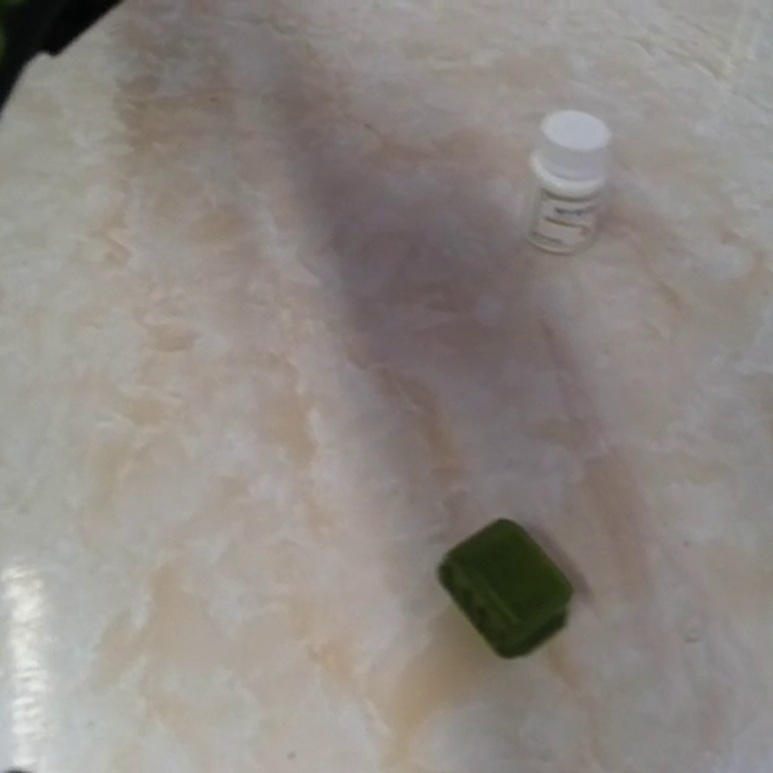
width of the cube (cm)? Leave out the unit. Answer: 3.4
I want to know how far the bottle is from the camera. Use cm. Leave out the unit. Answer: 34.1
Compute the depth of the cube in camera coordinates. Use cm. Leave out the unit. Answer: 25.0
